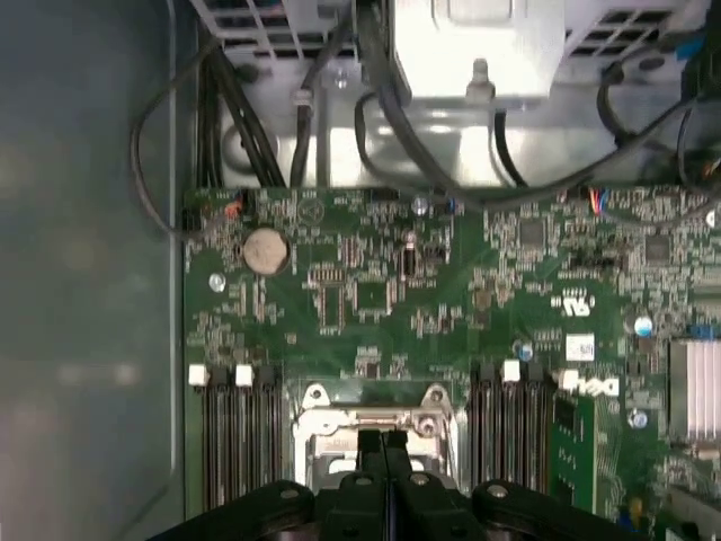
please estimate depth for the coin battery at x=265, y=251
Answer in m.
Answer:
0.20m
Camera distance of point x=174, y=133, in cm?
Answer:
20cm
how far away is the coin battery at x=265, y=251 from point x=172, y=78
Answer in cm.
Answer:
9cm
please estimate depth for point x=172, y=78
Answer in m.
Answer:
0.20m
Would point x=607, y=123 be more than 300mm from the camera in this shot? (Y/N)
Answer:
N
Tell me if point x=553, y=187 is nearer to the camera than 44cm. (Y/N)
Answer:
Y
